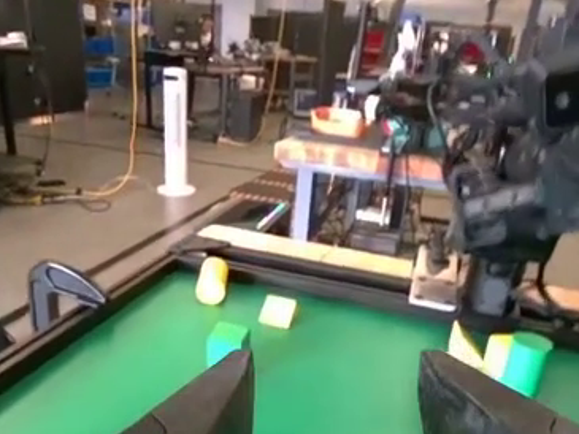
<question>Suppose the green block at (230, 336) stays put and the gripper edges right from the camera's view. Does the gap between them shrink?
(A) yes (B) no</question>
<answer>(B)</answer>
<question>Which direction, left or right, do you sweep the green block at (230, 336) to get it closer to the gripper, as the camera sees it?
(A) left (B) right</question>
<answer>(B)</answer>
